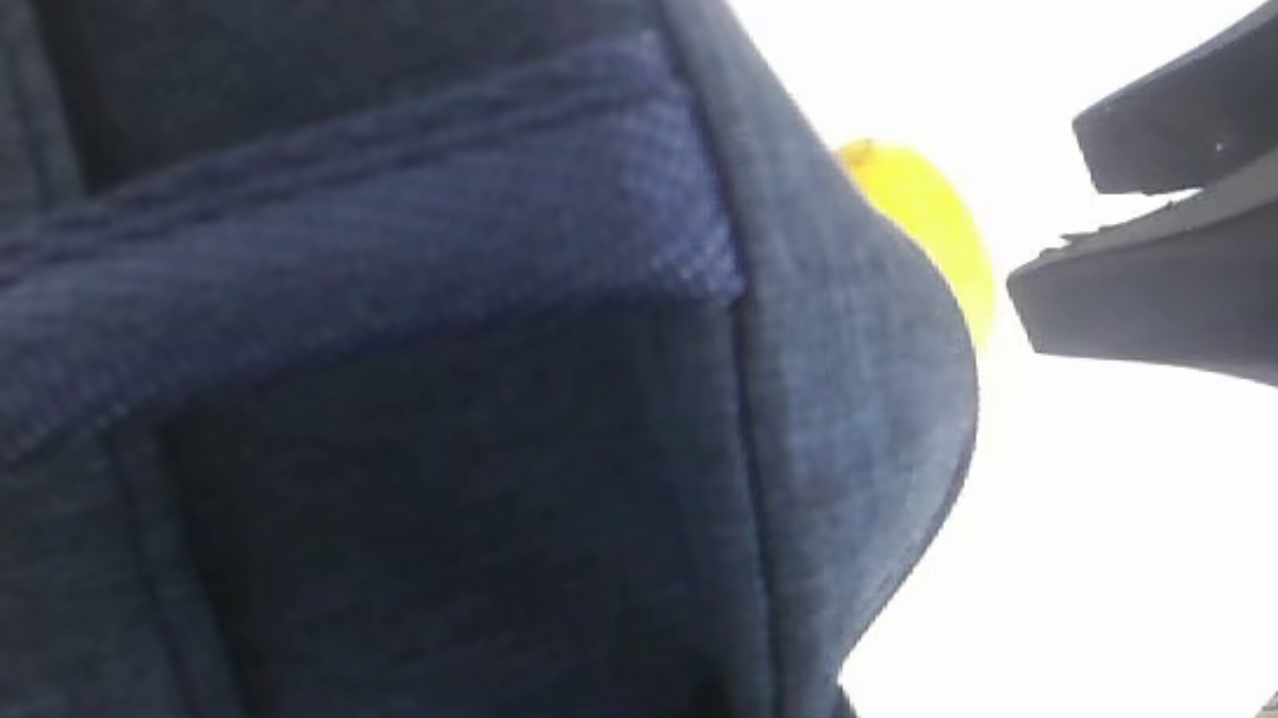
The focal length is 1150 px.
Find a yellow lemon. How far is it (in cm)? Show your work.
Pixel: (897, 176)
Opposite edges: (871, 141), (994, 306)
Span in pixels = √((994 - 871)² + (306 - 141)²) = 206 px
Actual span ≈ 5.0 cm
Depth = focal length · actual span / span in pixels = 1150 · 5.0 / 206 = 27.9 cm
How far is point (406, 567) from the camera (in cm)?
11.5
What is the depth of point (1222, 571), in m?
0.407
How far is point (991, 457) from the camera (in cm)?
34.8
